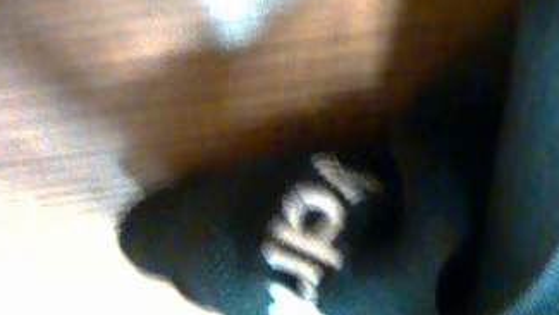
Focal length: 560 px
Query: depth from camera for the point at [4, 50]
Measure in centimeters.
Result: 6.9 centimeters.
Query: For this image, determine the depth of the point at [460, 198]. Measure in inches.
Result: 2.9 inches.
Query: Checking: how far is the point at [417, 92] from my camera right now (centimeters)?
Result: 7.3 centimeters.
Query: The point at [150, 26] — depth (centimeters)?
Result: 6.6 centimeters.
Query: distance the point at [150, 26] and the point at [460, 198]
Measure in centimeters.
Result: 4.4 centimeters.
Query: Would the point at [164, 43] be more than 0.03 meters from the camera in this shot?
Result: Yep.
